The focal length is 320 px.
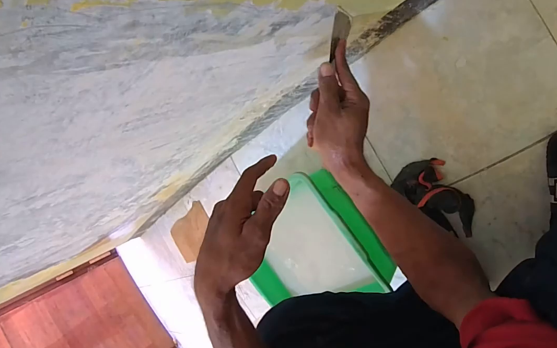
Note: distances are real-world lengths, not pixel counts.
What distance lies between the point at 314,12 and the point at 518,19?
34.4cm

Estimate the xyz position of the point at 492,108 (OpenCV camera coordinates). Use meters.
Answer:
(0.345, -0.101, 0.430)

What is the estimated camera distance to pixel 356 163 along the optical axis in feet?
1.131

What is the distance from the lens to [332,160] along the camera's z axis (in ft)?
1.158

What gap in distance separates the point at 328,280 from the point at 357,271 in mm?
83

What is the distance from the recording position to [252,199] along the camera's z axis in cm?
31.7

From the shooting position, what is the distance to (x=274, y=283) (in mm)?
816

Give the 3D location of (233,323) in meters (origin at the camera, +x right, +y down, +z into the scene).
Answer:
(-0.049, 0.151, 0.299)

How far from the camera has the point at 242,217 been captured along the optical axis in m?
0.293

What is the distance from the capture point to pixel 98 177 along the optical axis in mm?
426

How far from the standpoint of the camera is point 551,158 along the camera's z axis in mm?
371

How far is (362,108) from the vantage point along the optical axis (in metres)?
0.343

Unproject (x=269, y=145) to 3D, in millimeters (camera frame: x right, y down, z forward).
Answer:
(-21, -68, 782)

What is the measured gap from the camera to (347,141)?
1.116 ft
